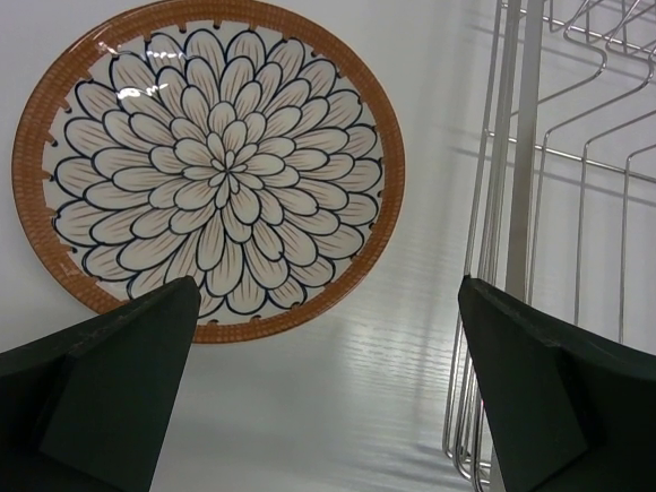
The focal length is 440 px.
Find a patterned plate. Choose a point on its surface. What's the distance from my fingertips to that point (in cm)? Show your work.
Where the fingertips would meet: at (325, 288), depth ≈ 14.9 cm
Patterned plate: at (209, 139), depth ≈ 27.0 cm
Ahead = object depth − fingertip depth = 27.0 − 14.9 = 12.1 cm
Right of the fingertips ≈ -7.6 cm
Down from the fingertips ≈ -7.6 cm
Total distance = √(ahead² + right² + down²) = √(12.1² + (-7.6)² + (-7.6)²) = 16.2 cm
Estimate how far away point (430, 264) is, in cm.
28.1
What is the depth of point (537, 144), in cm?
31.6
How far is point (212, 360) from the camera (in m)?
0.244
